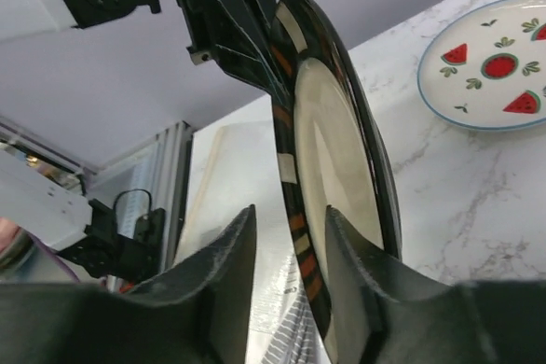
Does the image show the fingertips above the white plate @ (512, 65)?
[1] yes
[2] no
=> [2]
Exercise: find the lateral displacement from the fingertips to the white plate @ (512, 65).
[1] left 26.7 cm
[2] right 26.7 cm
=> [2]
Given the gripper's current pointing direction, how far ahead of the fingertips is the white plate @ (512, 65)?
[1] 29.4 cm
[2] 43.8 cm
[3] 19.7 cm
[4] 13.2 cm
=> [1]
